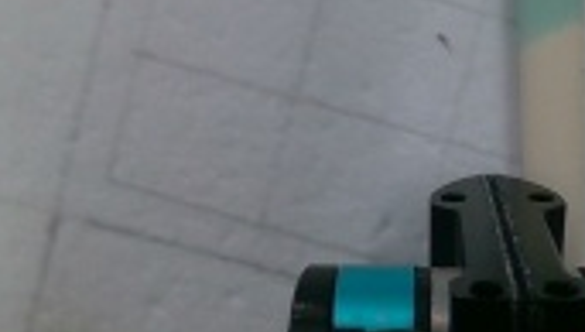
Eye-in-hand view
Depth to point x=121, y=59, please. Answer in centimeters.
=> 11.8 centimeters.
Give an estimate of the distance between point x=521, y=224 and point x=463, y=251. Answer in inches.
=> 0.3 inches.
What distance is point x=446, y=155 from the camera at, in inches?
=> 4.4 inches.
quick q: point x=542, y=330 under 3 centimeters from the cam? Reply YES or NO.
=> NO.
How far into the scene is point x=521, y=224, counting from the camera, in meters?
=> 0.081 meters.
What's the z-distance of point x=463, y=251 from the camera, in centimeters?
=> 7.9 centimeters.
